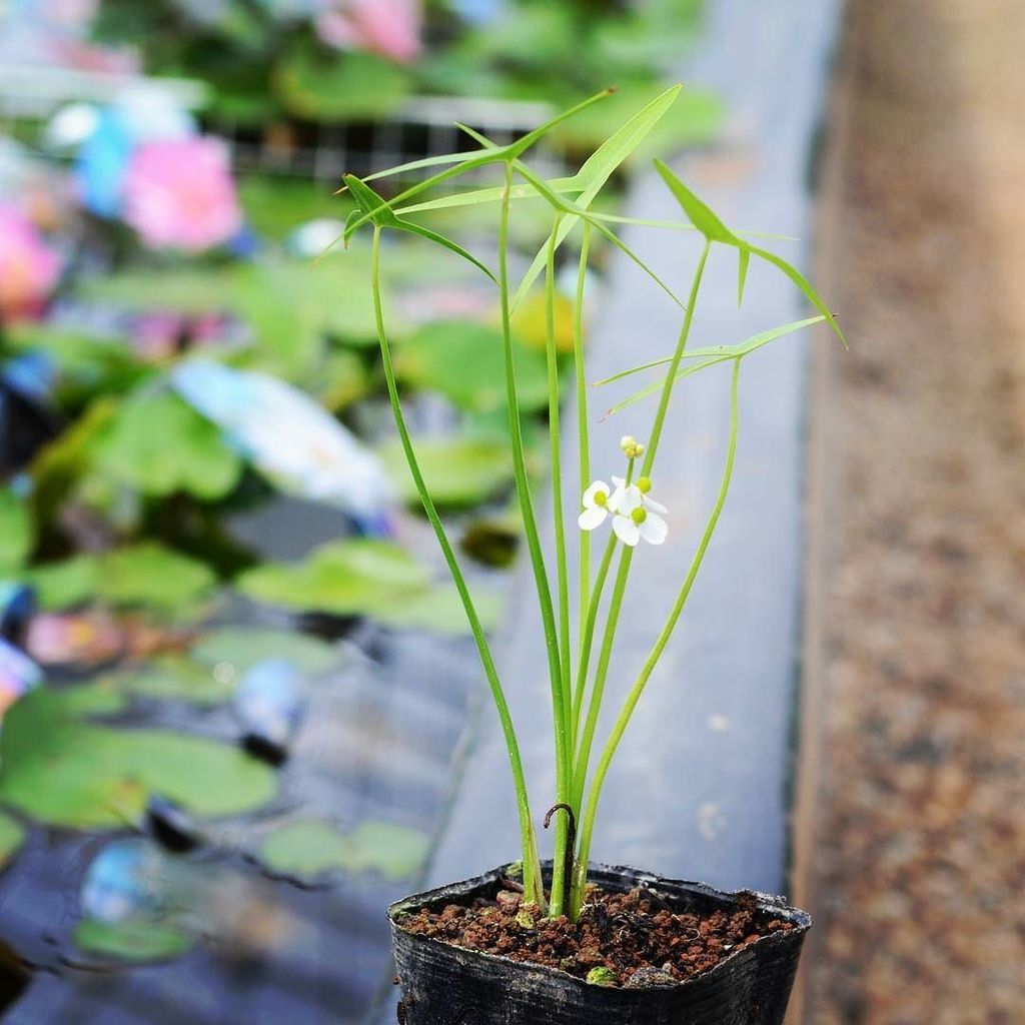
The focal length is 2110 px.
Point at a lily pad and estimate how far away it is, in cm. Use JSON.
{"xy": [125, 580], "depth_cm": 114.4}
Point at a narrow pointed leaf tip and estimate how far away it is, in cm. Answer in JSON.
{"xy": [729, 238], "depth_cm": 44.9}
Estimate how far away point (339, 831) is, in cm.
96.5
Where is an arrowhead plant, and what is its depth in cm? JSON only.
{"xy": [602, 497], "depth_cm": 49.2}
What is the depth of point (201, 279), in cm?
154.4
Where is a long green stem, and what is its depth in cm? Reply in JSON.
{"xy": [535, 557], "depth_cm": 48.6}
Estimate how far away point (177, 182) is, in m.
1.437
